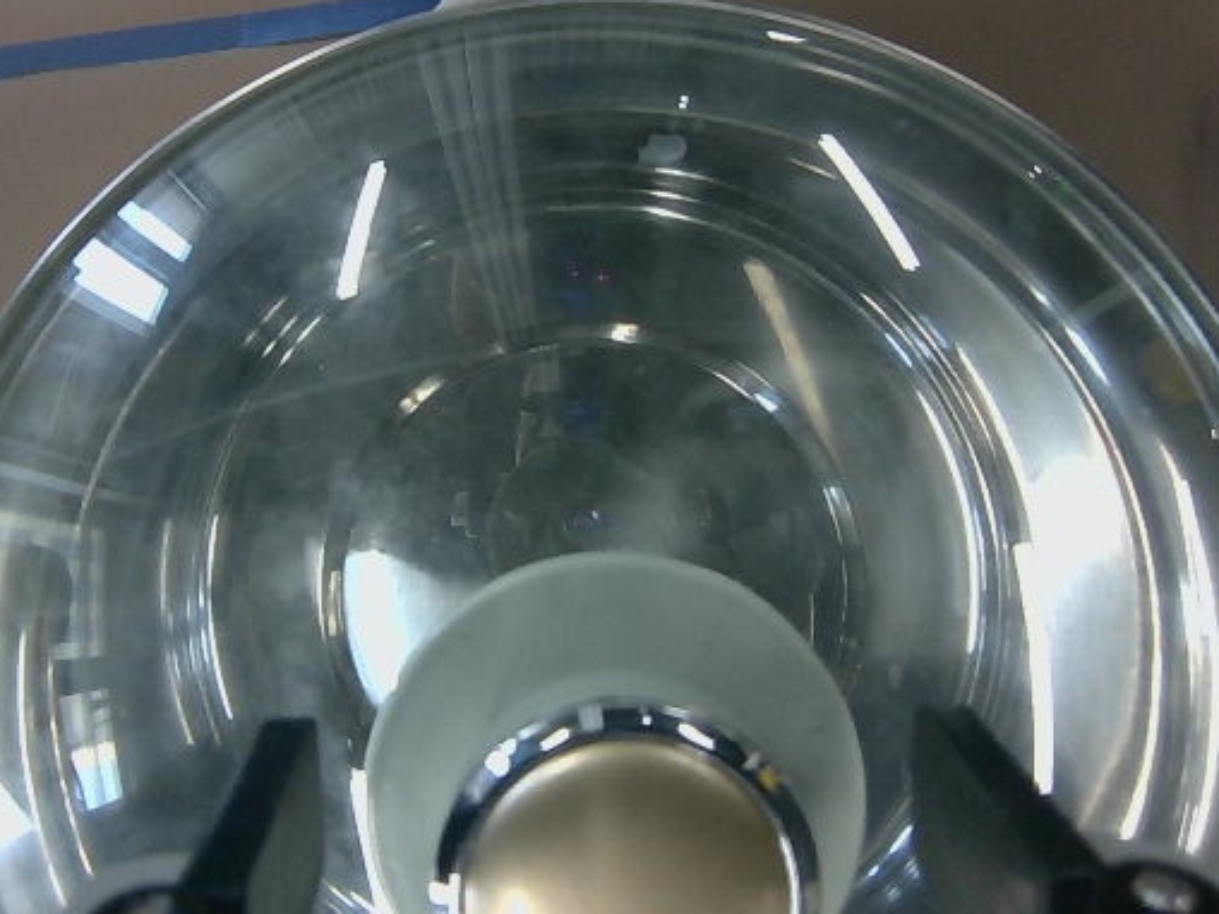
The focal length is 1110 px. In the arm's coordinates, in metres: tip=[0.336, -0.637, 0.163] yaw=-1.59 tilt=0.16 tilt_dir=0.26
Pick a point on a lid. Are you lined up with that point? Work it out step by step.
Lid: at (529, 279)
Where the gripper would land: (610, 747)
Gap right in the picture ≈ -0.015 m
Gap up in the picture ≈ 0.079 m
Picture right, in the arm's axes = (cos(yaw), sin(yaw)) = (cos(-1.59), sin(-1.59)) = (-0.019, -1.000)
Picture up, in the arm's axes = (-sin(yaw), cos(yaw)) = (1.000, -0.019)
Move = gap right · picture right + gap up · picture up = -0.015 · (-0.019, -1.000) + 0.079 · (1.000, -0.019) = (0.079, 0.013) m
Goal = tip + move = (0.336, -0.637) + (0.079, 0.013) = (0.415, -0.624) m
Distance to move = √(0.079² + 0.013²) = 0.080 m
Lined up (within 0.02 m)? 0.080 ≥ 0.02, so no
